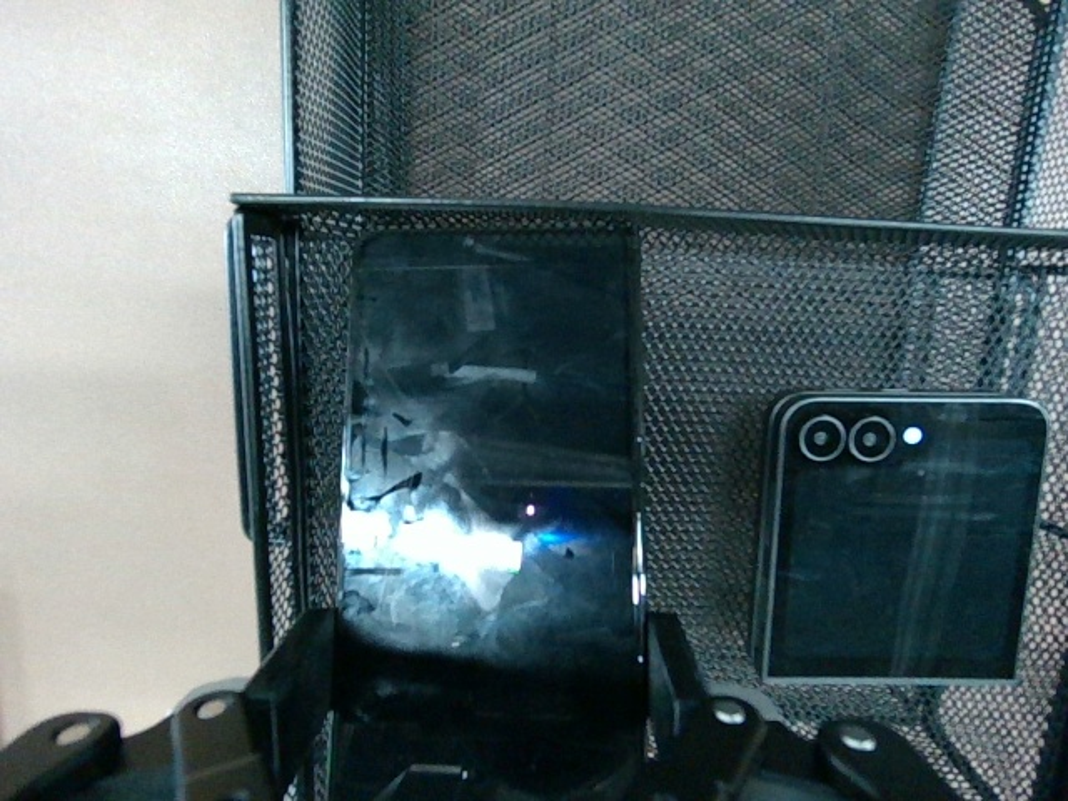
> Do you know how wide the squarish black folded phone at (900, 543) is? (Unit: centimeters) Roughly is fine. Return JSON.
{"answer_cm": 7}
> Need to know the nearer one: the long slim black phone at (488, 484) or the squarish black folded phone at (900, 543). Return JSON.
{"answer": "long slim black phone"}
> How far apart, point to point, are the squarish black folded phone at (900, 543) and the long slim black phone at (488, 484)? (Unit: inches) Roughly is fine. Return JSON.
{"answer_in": 4}
